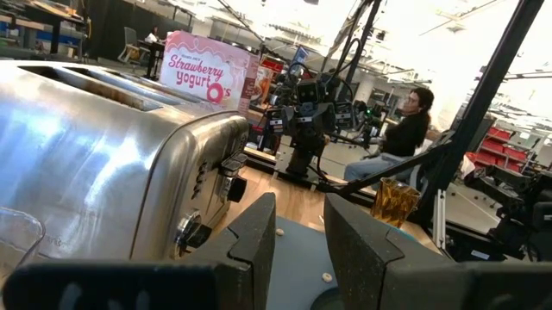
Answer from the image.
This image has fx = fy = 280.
Farther one, point (272, 36) or point (456, 146)? point (272, 36)
Give the depth of point (521, 240) relative to the camera. Use inches. Roughly is fine. approx. 29 inches
What's the camera's distance to point (443, 151) in inches? Roughly is fine. approx. 28 inches
Camera-to-point (124, 65) range in inches? Roughly is fine. approx. 212 inches
How far away from the viewer does point (119, 170) sit in inches? Roughly is fine. approx. 9 inches
